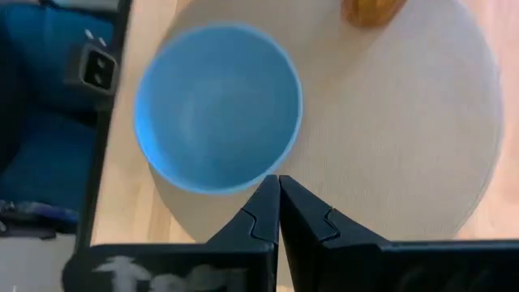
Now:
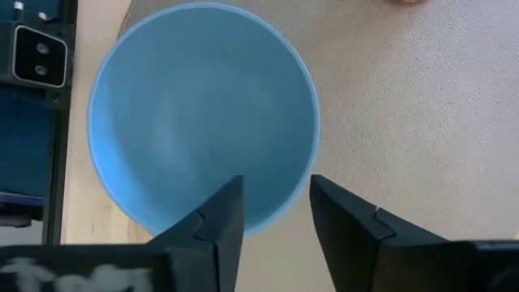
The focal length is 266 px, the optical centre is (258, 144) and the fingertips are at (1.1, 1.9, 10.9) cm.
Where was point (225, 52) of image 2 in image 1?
[238, 61]
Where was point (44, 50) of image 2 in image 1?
[101, 65]
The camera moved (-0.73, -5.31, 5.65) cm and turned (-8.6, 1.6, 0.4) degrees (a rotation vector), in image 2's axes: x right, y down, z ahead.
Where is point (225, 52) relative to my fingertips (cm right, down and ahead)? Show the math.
In image 1: (238, 61)
Lens distortion: small
Corrected for the turn = (238, 61) rotated by (8.6, -1.6, -0.4) degrees = (228, 15)
Disparity in y = 15 − 52 = -37 px
Pixels from centre = 15 − 144 = -129 px
Depth = (focal length × move down − pixels from centre × move ahead) / disparity = (266 × (-5.31) − (-129) × 5.65) / (-37) = (-1412.46 − (-728.85)) / (-37) = -683.61 / (-37) = 18.5 cm
Right of the camera = (x − centre x) × depth / focal length = (225 − 258) × 18.5 / 266 = -2.3 cm
Down from the camera = (y − centre y) × depth / focal length = (52 − 144) × 18.5 / 266 = -6.4 cm
Offset = (right, down, depth) − fingertips = (-2.3, -6.4, 18.5) − (1.1, 1.9, 10.9) = (-3.4, -8.3, 7.6) cm
If I closed now, would that point be between the fingertips? no
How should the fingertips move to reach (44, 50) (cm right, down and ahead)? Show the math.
In image 1: (101, 65)
Lens distortion: small
Corrected for the turn = (101, 65) rotated by (8.6, -1.6, -0.4) degrees = (80, 19)
Disparity in x = 80 − 44 = 36 px
Pixels from centre = 80 − 258 = -178 px
Depth = (focal length × move right − pixels from centre × move ahead) / disparity = (266 × (-0.73) − (-178) × 5.65) / 36 = (-194.18 − (-1005.7)) / 36 = 811.52 / 36 = 22.5 cm
Right of the camera ≈ -18.4 cm
Down from the camera ≈ -8.0 cm
Offset = (right, down, depth) − fingertips = (-18.4, -8.0, 22.5) − (1.1, 1.9, 10.9) = (-19.5, -9.9, 11.6) cm
If I closed now, would that point be between the fingertips? no
